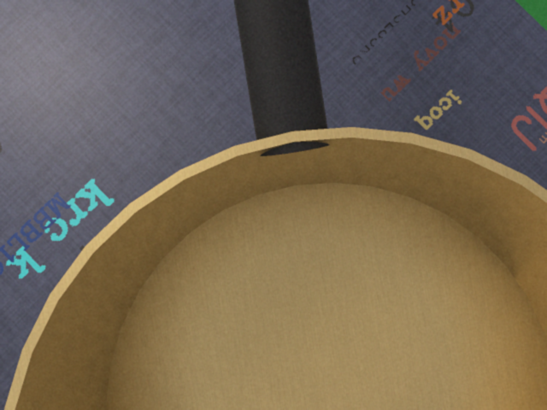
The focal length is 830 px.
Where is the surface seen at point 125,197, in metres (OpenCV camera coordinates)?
(-0.064, -0.003, 0.357)

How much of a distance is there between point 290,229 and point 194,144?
5.5 centimetres

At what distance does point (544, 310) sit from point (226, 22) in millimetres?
179

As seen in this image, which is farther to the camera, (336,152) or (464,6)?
(464,6)

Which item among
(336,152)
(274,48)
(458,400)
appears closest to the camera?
(274,48)

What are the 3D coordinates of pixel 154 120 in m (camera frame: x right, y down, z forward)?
(-0.052, -0.036, 0.358)

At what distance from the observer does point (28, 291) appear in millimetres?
355

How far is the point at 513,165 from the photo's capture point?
35.3cm

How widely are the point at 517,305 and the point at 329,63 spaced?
129 millimetres

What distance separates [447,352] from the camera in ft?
1.132

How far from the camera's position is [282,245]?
0.350 m

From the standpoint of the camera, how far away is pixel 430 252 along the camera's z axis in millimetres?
348

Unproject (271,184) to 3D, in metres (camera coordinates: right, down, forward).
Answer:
(-0.001, -0.008, 0.329)

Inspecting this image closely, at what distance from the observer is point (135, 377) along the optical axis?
0.348 m

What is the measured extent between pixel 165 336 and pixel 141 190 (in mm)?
63

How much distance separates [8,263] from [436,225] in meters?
0.183

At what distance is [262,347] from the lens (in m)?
0.347

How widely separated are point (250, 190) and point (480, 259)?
10.2 centimetres

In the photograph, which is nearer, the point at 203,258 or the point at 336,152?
the point at 336,152

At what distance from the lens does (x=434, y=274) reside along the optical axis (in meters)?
0.347

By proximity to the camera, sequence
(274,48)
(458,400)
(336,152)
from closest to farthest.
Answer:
(274,48), (336,152), (458,400)

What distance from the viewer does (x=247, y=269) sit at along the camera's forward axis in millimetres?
349

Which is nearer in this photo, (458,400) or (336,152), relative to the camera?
(336,152)
